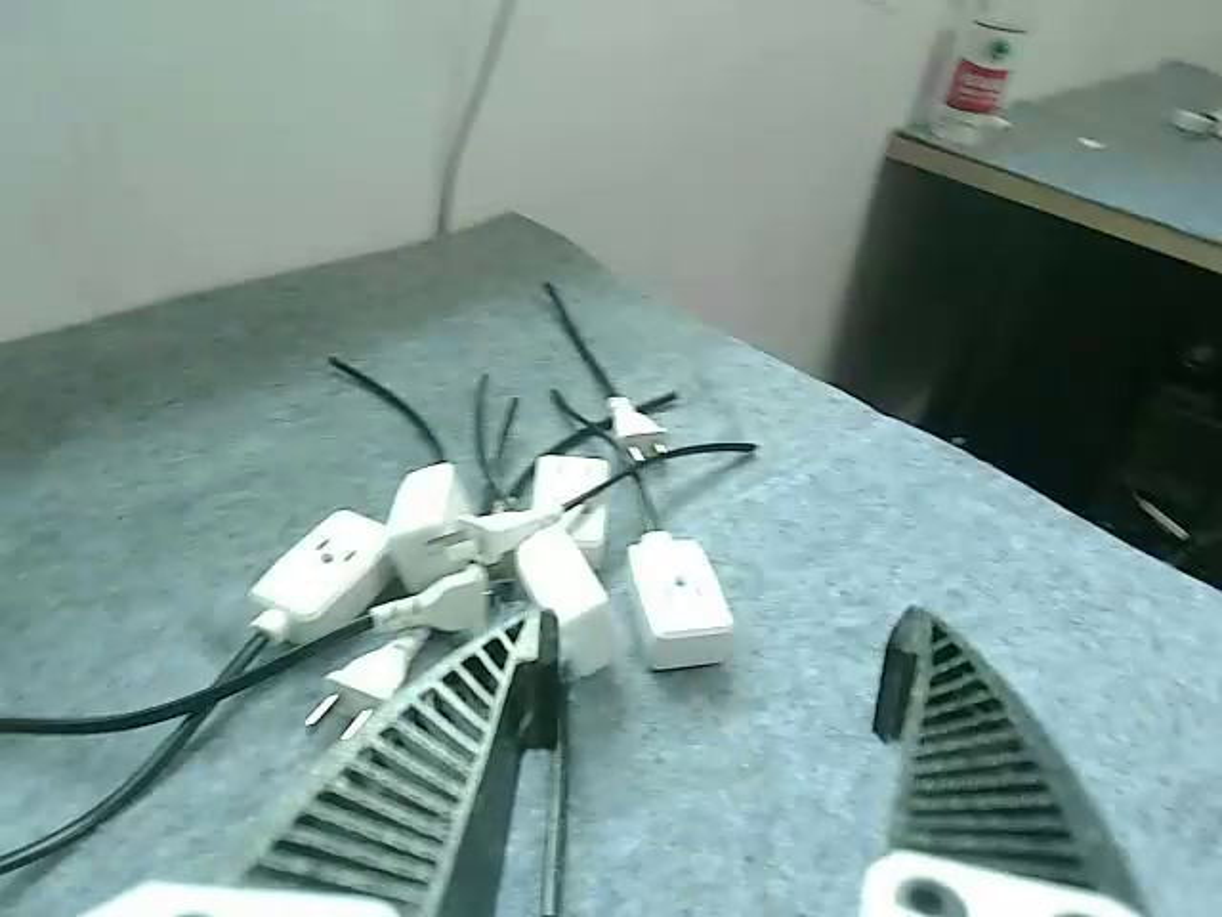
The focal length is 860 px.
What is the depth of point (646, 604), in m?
0.306
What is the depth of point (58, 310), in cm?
46.2
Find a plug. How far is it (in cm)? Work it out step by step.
Pixel: (333, 574)
Edge pixels: (267, 633), (382, 530)
Size in the image = sqrt((382 - 267)^2 + (633 - 530)^2) = 154 px
Actual size ≈ 5.5 cm
Distance = focal length * actual size / size in the image = 860 * 5.5 / 154 = 30.7 cm
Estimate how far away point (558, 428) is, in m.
0.429
